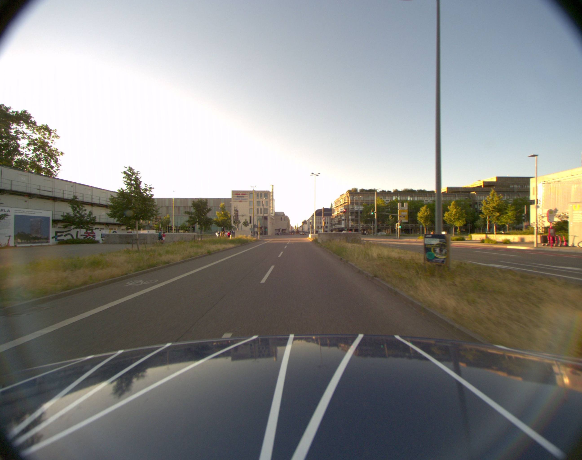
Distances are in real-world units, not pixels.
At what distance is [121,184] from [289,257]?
40.2 ft

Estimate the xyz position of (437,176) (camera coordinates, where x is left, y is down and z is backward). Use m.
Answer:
(-4.27, -1.62, -6.00)

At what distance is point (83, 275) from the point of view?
6682 mm

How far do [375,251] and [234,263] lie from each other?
7.93 m

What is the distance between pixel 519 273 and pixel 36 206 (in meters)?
42.5

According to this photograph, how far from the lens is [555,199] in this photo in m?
28.3

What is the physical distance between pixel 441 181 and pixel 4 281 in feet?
38.9

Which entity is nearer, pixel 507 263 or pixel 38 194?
pixel 507 263

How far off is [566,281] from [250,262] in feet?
38.5

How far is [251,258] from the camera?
12711mm

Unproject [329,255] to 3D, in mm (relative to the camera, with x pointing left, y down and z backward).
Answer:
(-2367, 1437, -12941)

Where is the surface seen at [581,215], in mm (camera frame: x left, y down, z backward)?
(-26657, -1570, -18838)

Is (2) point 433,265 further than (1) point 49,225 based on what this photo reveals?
No

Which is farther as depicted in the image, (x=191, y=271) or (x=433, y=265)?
(x=191, y=271)

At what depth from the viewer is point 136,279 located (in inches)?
298

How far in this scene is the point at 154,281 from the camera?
7.36 meters

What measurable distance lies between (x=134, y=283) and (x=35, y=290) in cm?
215

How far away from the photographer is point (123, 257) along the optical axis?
1141 centimetres

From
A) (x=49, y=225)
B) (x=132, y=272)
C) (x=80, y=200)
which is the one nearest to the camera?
(x=132, y=272)

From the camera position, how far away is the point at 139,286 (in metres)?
6.59

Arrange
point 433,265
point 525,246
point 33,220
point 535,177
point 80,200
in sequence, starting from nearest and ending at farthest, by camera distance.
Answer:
point 433,265 → point 525,246 → point 33,220 → point 80,200 → point 535,177

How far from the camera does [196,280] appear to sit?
7.27 metres

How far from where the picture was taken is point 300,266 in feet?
31.0
